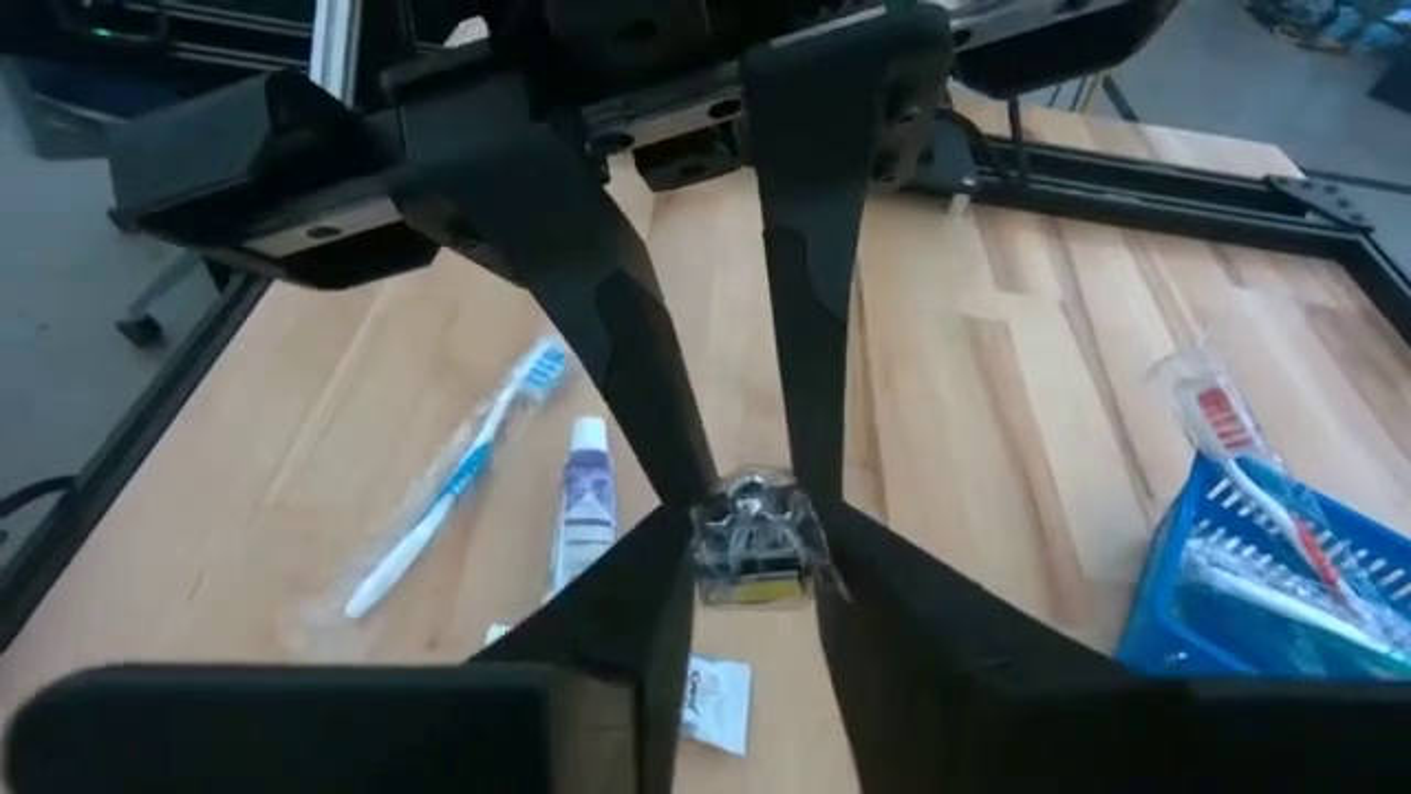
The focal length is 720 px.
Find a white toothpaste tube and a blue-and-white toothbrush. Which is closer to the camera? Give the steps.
White toothpaste tube: at (585, 539), depth ≈ 29.4 cm
Blue-and-white toothbrush: at (541, 367), depth ≈ 36.9 cm
Depths: 29.4 < 36.9
Closer: white toothpaste tube
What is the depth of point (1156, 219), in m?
0.535
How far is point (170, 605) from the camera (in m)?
0.269
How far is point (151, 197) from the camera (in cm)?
10.7
